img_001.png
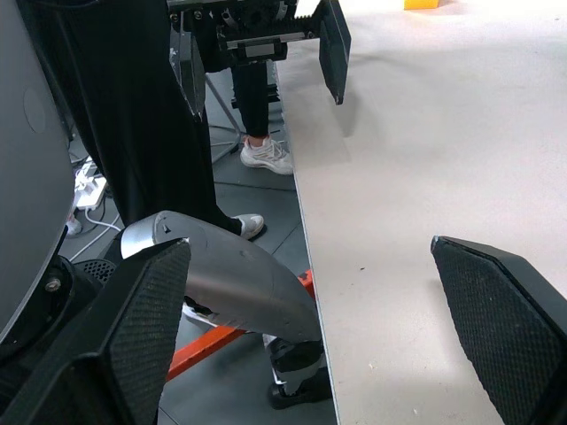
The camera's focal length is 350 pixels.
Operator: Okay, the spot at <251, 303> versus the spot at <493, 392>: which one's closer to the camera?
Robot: spot at <493, 392>
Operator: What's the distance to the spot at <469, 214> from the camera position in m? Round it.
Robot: 0.14
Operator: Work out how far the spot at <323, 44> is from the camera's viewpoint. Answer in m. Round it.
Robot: 0.21
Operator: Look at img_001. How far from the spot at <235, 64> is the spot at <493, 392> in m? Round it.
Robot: 0.22
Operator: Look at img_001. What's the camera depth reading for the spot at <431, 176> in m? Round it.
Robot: 0.16
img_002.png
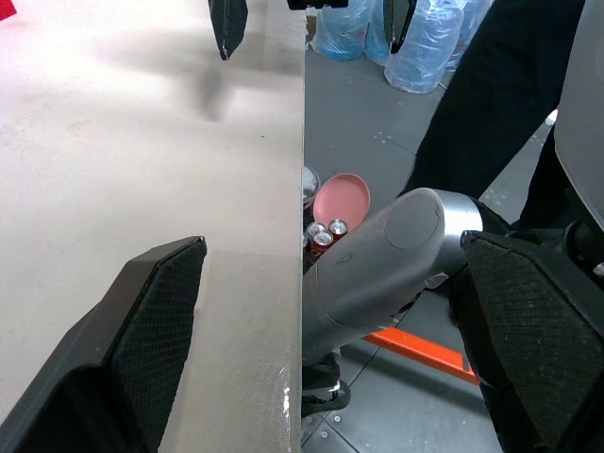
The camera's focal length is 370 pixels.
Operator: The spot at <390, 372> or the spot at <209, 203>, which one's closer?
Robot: spot at <209, 203>
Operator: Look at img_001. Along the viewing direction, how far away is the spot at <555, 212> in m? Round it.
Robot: 0.13
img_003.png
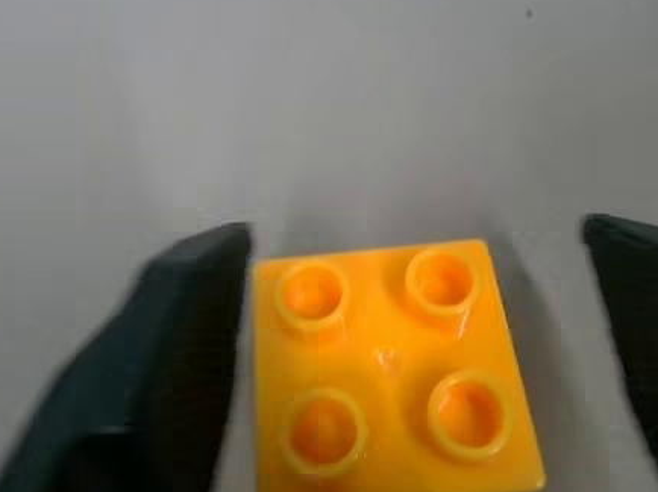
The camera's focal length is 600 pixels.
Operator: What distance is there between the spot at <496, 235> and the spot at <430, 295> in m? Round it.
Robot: 0.04
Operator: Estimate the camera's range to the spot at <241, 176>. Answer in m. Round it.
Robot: 0.14
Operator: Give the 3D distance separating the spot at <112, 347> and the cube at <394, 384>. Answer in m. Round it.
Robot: 0.04
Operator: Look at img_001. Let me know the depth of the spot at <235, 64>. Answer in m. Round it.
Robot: 0.23
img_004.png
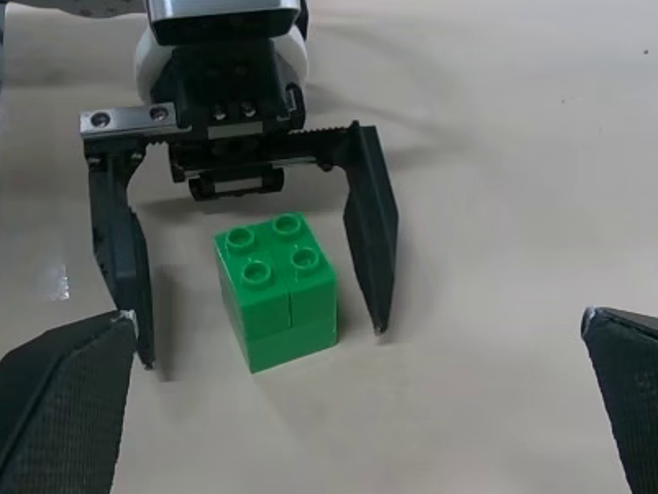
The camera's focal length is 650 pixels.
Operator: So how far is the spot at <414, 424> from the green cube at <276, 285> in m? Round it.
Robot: 0.06
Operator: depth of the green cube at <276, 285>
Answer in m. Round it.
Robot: 0.19
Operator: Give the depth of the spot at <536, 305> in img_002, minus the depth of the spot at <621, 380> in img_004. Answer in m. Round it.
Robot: -0.02
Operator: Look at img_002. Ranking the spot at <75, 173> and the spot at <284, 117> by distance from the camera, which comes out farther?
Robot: spot at <284, 117>
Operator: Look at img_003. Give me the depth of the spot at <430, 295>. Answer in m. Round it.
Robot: 0.09
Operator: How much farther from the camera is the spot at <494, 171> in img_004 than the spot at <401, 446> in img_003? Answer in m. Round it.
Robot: 0.19
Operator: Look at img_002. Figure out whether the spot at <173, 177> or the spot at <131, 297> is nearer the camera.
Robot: spot at <131, 297>
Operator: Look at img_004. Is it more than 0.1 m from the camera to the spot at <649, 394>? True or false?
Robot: False
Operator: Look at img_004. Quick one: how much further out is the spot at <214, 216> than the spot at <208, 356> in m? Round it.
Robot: 0.04
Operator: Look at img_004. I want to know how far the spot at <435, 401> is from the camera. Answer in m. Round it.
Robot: 0.20
